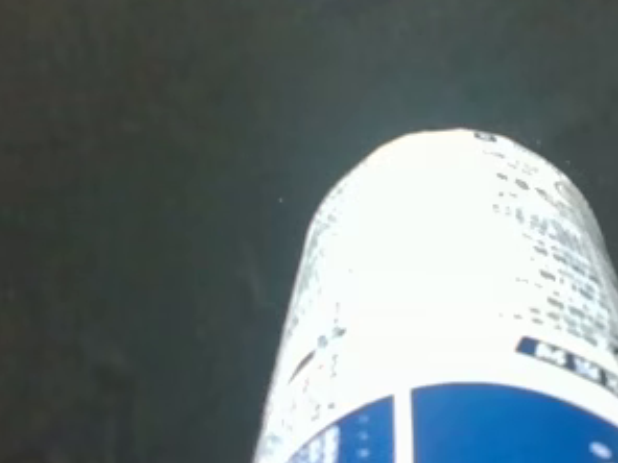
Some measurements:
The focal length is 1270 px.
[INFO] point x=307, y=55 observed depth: 47.4 cm.
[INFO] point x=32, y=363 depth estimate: 48.9 cm.
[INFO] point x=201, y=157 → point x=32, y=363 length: 10.0 cm.
